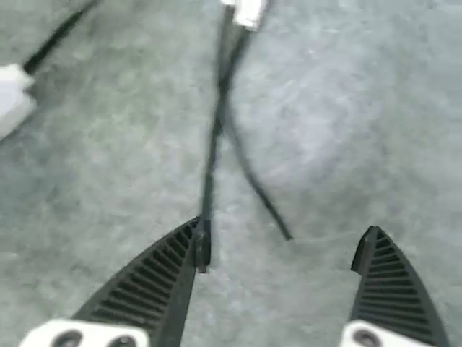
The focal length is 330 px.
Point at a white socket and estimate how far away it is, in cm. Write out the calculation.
Pixel: (11, 101)
Endpoints: (18, 64), (18, 126)
Span in the image = 126 - 64 = 62 px
True span ~ 3.1 cm
Distance = focal length * true span / span in the image = 330 * 3.1 / 62 = 16.5 cm
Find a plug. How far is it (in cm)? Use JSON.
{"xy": [245, 11], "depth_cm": 17.6}
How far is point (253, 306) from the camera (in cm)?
17.8
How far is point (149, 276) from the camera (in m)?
0.095
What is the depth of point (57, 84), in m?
0.174
